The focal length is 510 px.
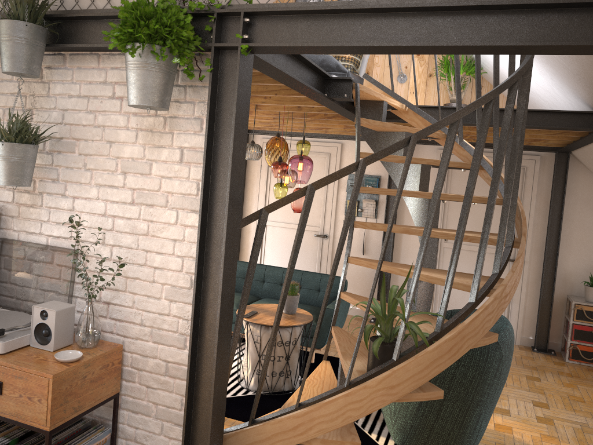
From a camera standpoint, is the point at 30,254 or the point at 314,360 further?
the point at 314,360

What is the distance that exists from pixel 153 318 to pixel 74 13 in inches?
59.8

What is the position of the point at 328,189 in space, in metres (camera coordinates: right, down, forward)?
(0.44, -0.15, 7.00)

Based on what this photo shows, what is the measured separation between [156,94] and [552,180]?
5.35 m

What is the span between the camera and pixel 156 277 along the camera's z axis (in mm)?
2407

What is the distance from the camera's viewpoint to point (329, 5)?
6.75 feet

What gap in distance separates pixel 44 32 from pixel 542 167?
5567 millimetres

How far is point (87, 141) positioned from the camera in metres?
2.53

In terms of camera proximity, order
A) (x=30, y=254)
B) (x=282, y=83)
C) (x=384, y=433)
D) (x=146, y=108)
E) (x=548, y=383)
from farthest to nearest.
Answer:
(x=548, y=383) > (x=384, y=433) > (x=282, y=83) > (x=30, y=254) > (x=146, y=108)

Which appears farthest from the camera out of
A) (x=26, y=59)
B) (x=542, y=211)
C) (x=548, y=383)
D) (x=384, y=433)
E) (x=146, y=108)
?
(x=542, y=211)

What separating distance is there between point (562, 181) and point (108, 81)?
5339 millimetres

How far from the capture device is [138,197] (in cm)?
243

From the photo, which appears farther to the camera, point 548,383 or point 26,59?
point 548,383

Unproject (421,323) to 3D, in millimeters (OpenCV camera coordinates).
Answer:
(619, 606, 2545)

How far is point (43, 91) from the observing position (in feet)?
8.57

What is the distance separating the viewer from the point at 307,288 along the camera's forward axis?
5609 mm

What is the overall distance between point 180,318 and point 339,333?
3.83 feet

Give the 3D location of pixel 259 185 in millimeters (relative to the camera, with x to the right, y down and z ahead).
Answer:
(-527, -223, 7353)

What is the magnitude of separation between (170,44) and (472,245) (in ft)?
17.2

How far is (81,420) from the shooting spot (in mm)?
2482

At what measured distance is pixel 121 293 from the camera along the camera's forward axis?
2478 millimetres

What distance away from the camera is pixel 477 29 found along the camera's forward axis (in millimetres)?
1871

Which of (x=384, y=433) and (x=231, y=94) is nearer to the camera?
(x=231, y=94)
